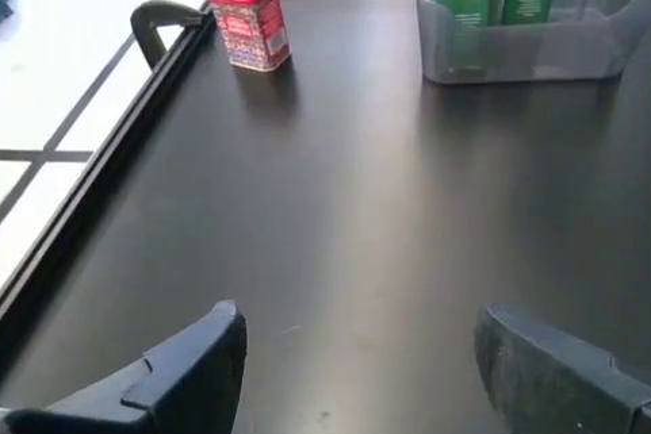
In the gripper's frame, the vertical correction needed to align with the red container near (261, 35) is 10.9 centimetres up.
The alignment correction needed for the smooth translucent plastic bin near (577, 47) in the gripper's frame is 21.4 centimetres to the right and 9.1 centimetres up.
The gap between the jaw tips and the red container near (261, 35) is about 42.8 centimetres.
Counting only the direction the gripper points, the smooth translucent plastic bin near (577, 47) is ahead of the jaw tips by 31.7 centimetres.
